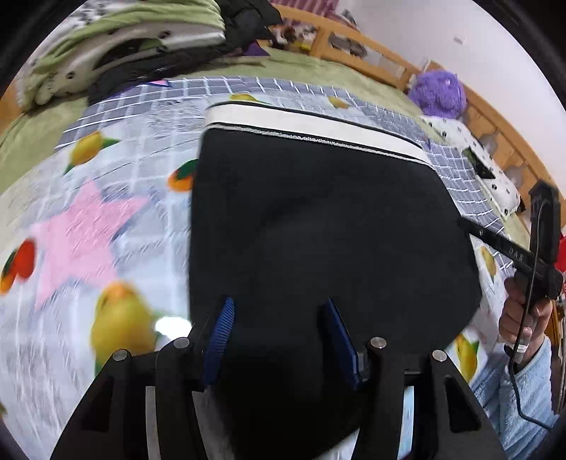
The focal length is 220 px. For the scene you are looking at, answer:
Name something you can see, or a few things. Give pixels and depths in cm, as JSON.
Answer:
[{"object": "white waistband", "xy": [311, 124], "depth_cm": 19.2}, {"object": "fruit-print plastic sheet", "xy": [106, 226], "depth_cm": 14.1}]

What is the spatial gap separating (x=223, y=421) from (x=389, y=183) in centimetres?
23.6

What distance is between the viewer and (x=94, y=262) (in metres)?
0.123

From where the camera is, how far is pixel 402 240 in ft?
0.552

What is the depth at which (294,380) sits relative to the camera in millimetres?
105

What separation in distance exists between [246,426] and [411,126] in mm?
813

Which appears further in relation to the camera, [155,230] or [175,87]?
[175,87]

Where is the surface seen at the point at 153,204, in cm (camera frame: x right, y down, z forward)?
(-11.1, -3.6, 16.6)

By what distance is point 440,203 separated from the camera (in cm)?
20.6

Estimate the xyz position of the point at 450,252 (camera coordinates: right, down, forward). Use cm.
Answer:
(18.4, 0.7, 18.3)

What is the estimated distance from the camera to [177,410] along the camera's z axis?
0.044 metres

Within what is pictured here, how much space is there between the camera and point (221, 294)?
0.402 ft

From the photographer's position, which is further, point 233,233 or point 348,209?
point 348,209

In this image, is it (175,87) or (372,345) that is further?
(175,87)

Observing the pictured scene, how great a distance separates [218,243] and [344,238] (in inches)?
3.49

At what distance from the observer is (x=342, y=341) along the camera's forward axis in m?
0.083

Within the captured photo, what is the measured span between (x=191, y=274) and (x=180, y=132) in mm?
195

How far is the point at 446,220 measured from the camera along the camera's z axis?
197 millimetres
